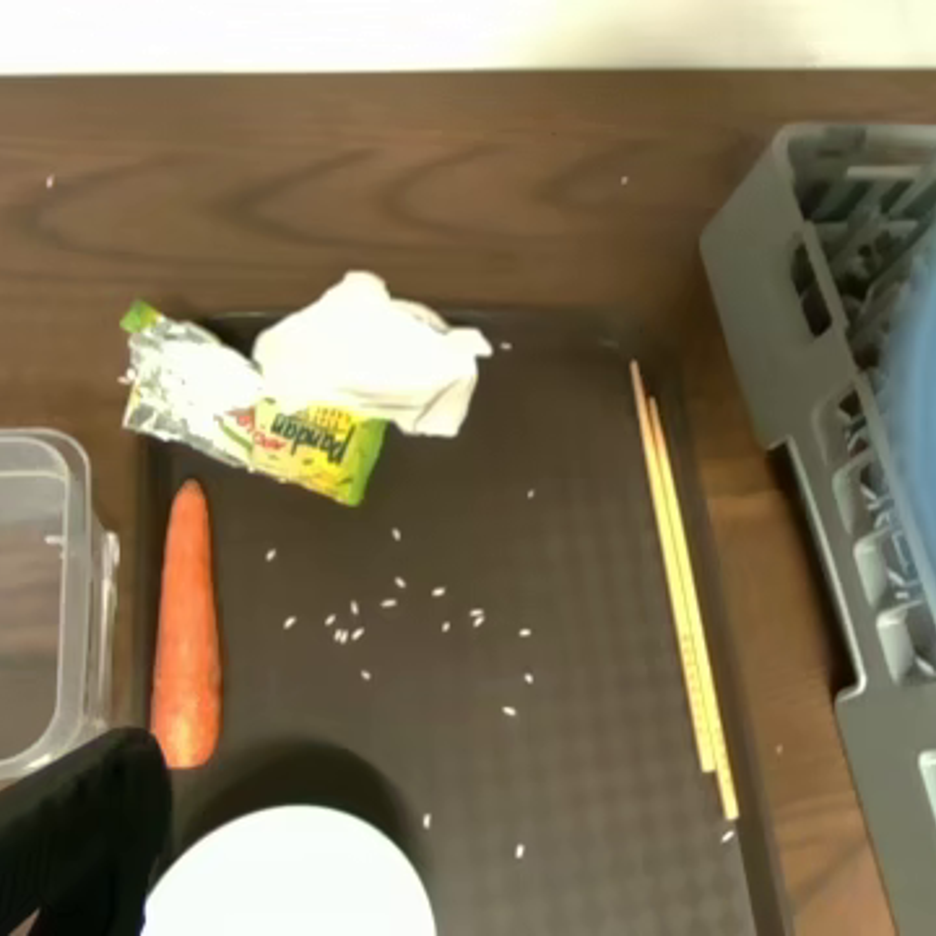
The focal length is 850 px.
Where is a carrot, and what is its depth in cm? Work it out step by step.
Location: (185, 625)
Edge pixels: (185, 482), (185, 768)
Size in pixels = 768 - 482 = 286 px
Actual size: about 13.6 cm
Depth = focal length * actual size / size in pixels = 850 * 13.6 / 286 = 40.4 cm
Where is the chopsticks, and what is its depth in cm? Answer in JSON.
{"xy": [674, 586], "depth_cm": 47.6}
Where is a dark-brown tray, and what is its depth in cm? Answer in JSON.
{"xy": [505, 700], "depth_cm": 43.3}
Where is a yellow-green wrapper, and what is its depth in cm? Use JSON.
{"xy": [245, 417], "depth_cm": 43.3}
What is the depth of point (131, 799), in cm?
8.7
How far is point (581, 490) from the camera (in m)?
0.484
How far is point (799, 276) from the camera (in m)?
0.488
